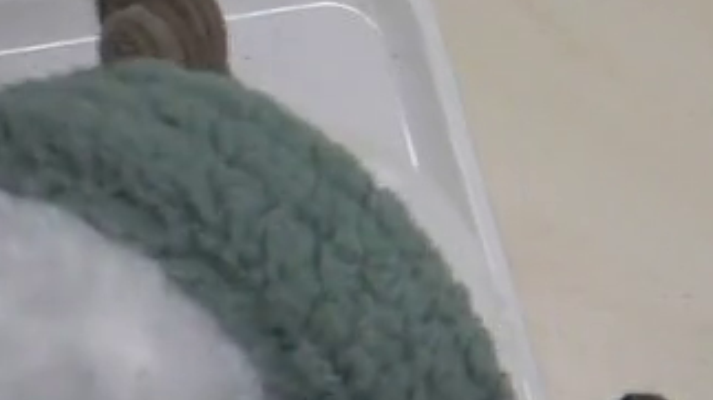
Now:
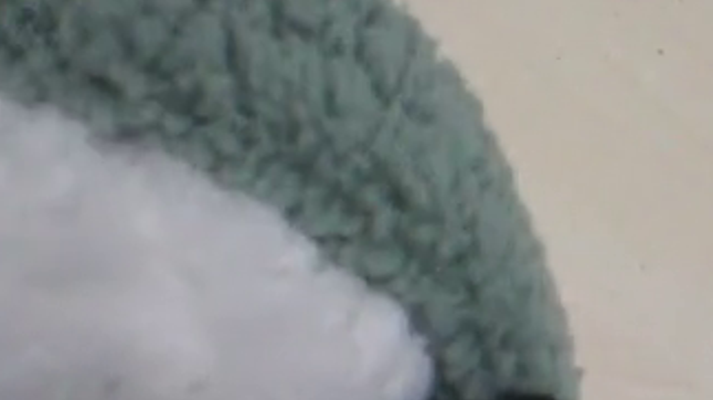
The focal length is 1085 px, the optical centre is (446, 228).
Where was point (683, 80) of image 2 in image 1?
out of view
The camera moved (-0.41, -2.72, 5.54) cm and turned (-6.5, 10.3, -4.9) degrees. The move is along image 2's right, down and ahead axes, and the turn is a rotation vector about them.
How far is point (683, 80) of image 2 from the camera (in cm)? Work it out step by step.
In image 1: out of view, so can't triangulate
Depth by eye ≈ 34.5 cm
